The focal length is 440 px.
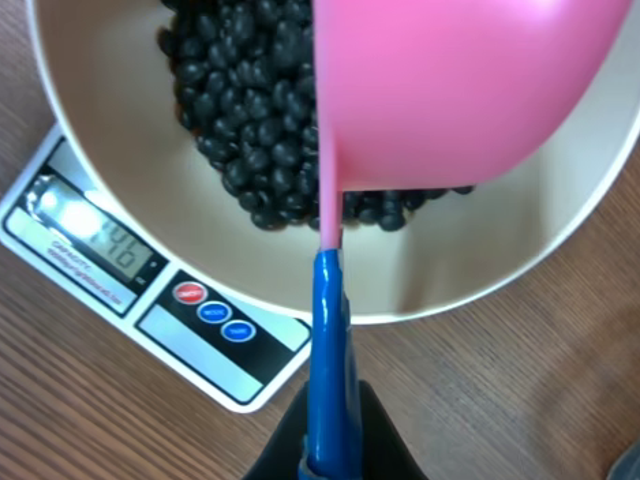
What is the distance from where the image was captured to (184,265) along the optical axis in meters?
0.121

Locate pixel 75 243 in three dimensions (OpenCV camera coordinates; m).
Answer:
(-0.110, 0.002, 0.203)

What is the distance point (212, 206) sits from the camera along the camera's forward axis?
0.161 meters

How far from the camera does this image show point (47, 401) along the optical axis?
0.768 ft

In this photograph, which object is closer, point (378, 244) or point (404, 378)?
point (378, 244)

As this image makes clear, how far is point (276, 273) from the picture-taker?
0.146 m

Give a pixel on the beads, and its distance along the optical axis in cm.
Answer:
(247, 105), 16.2 cm

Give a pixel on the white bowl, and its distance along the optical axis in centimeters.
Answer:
(111, 172), 12.2 centimeters

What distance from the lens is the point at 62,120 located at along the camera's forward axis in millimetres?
114

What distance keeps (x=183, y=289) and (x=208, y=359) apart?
37 mm

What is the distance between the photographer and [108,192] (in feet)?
0.384

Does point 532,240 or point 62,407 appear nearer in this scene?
point 532,240

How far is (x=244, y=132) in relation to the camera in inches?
6.33

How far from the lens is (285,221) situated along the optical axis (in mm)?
174

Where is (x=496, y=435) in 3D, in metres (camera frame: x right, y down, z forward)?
(0.102, 0.113, 0.250)

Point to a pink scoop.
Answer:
[453, 77]

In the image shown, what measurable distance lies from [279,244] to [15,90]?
151 mm

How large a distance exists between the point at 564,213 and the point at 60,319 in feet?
0.758
